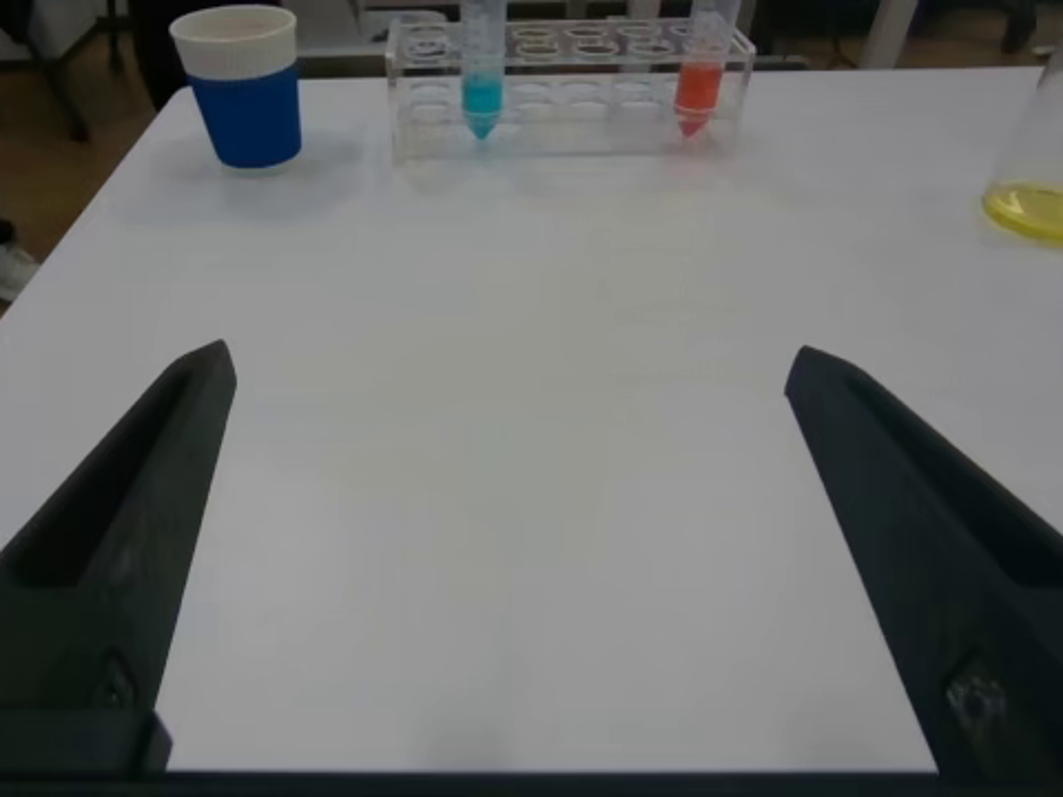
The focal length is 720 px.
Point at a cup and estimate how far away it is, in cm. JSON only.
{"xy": [233, 40], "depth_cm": 41.7}
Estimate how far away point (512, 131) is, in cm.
53.0
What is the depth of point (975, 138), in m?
0.518
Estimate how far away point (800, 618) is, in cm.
24.5
